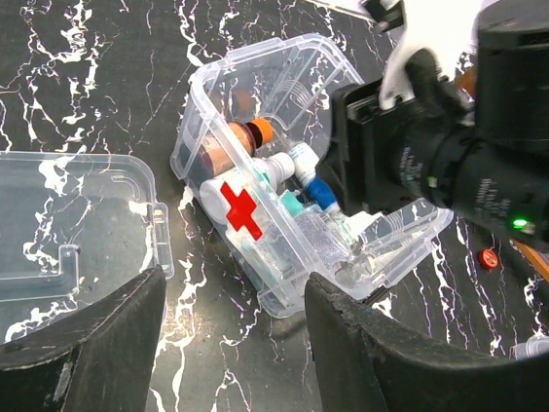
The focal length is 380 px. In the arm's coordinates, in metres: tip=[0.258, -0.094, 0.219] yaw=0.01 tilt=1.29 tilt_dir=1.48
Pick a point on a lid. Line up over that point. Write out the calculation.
Lid: at (40, 239)
Spot straight below the gripper: (151, 340)
Gap right in the picture ~ -0.103 m
Gap up in the picture ~ 0.080 m
Picture right, in the arm's axes = (cos(yaw), sin(yaw)) = (cos(0.01), sin(0.01)) = (1.000, 0.010)
Picture up, in the arm's axes = (-sin(yaw), cos(yaw)) = (-0.010, 1.000)
Move = gap right * picture right + gap up * picture up = -0.103 * (1.000, 0.010) + 0.080 * (-0.010, 1.000) = (-0.104, 0.079) m
Target = tip + move = (0.258, -0.094) + (-0.104, 0.079) = (0.154, -0.015) m
Length of the move = sqrt((-0.104)**2 + 0.079**2) = 0.131 m
Lined up before the move (within 0.02 m)? 0.131 >= 0.02, so no
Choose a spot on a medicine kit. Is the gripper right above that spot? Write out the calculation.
Medicine kit: at (274, 68)
Spot straight below the gripper: (151, 340)
Gap right in the picture ~ 0.074 m
Gap up in the picture ~ 0.239 m
Picture right, in the arm's axes = (cos(yaw), sin(yaw)) = (cos(0.01), sin(0.01)) = (1.000, 0.010)
Picture up, in the arm's axes = (-sin(yaw), cos(yaw)) = (-0.010, 1.000)
Move = gap right * picture right + gap up * picture up = 0.074 * (1.000, 0.010) + 0.239 * (-0.010, 1.000) = (0.072, 0.240) m
Target = tip + move = (0.258, -0.094) + (0.072, 0.240) = (0.330, 0.146) m
Length of the move = sqrt(0.072**2 + 0.240**2) = 0.251 m
Lined up (within 0.02 m)? 0.251 >= 0.02, so no
